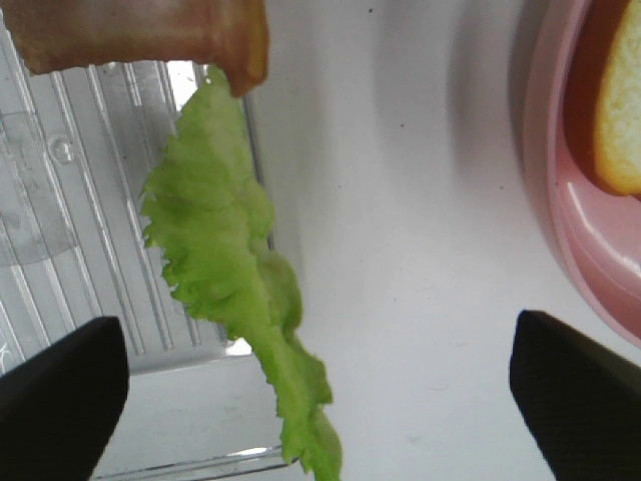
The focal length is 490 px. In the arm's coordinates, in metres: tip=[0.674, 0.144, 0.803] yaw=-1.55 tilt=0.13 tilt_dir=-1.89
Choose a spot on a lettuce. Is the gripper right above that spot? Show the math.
Lettuce: at (221, 261)
Where the gripper would land: (293, 227)
Error right in the image: about -0.026 m
Error up in the image: about -0.006 m
Image right, in the arm's axes = (cos(yaw), sin(yaw)) = (cos(-1.55), sin(-1.55)) = (0.021, -1.000)
Image up, in the arm's axes = (-sin(yaw), cos(yaw)) = (1.000, 0.021)
Move = error right * image right + error up * image up = -0.026 * (0.021, -1.000) + (-0.006) * (1.000, 0.021) = (-0.007, 0.026) m
Target = tip + move = (0.674, 0.144) + (-0.007, 0.026) = (0.667, 0.170) m
Distance to move = sqrt((-0.007)^2 + 0.026^2) = 0.027 m
Lined up (within 0.02 m)? 0.027 >= 0.02, so no
